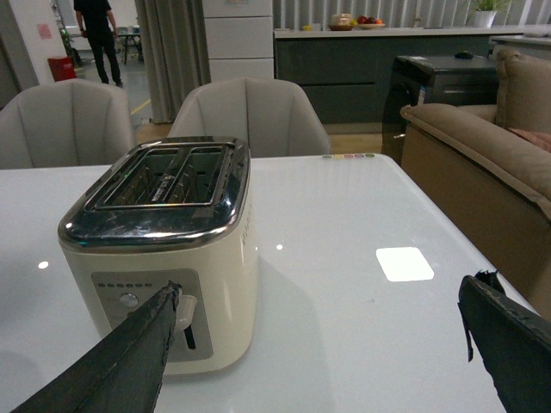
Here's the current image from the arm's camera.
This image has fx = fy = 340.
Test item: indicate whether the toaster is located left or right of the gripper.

left

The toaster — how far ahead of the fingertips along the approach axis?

approximately 15.9cm

